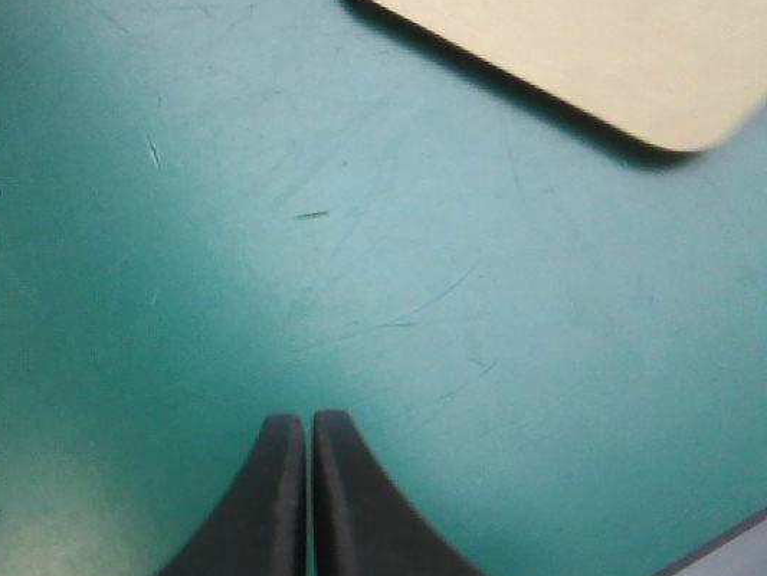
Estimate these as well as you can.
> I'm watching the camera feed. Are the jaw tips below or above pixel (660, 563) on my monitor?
above
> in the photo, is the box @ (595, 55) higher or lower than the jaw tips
higher
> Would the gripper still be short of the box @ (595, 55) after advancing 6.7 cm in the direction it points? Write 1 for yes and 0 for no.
1
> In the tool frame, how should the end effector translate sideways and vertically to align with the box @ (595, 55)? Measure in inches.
right by 3.5 in, then up by 2.3 in
